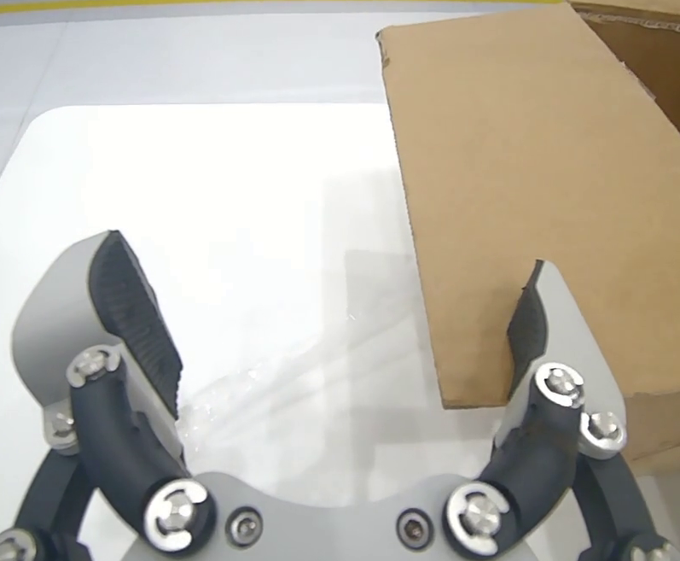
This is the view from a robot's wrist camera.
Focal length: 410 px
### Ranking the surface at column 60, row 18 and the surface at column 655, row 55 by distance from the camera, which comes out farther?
the surface at column 60, row 18

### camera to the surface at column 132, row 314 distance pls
9.8 cm

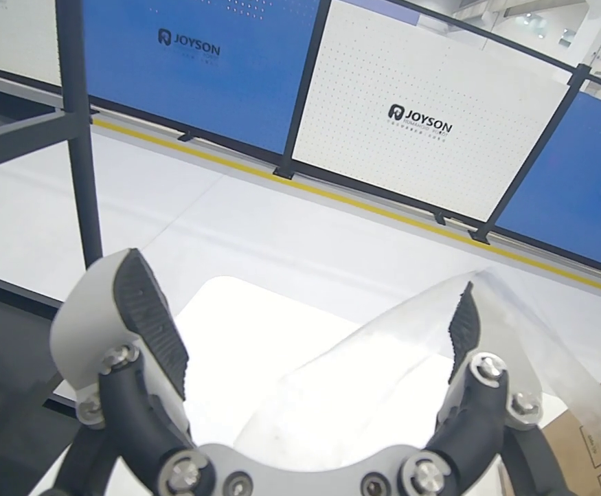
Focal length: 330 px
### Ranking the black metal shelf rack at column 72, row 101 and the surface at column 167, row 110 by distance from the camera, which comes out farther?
the surface at column 167, row 110

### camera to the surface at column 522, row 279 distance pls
196.2 cm

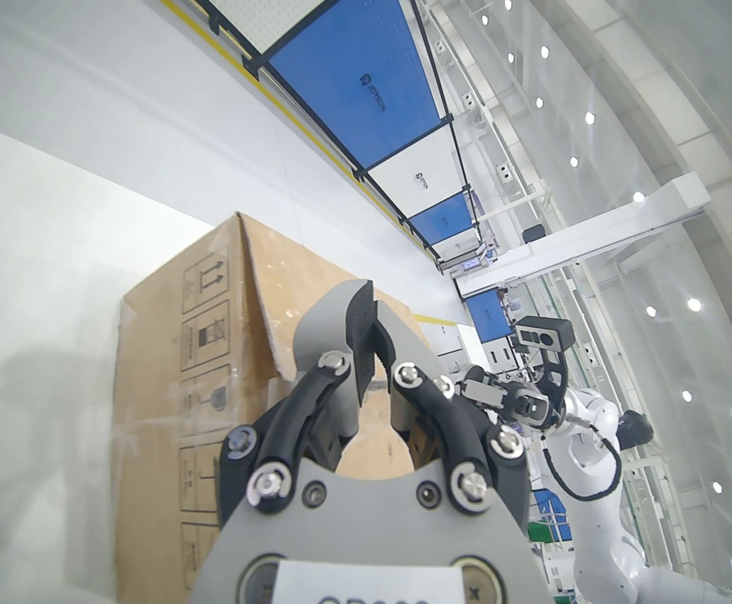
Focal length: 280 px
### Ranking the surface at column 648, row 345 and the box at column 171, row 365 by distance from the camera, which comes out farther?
the surface at column 648, row 345

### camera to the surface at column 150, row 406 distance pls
17.3 cm

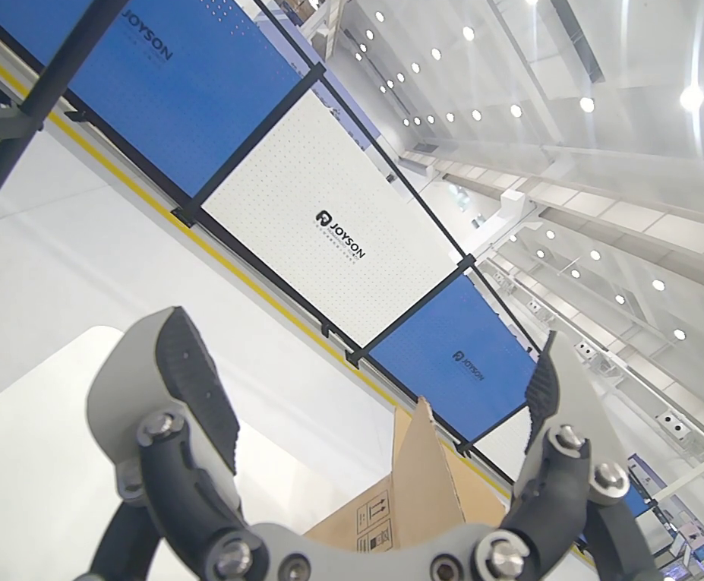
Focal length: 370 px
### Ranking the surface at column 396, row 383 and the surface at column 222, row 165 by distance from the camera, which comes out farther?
the surface at column 396, row 383

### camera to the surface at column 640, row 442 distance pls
716.3 cm

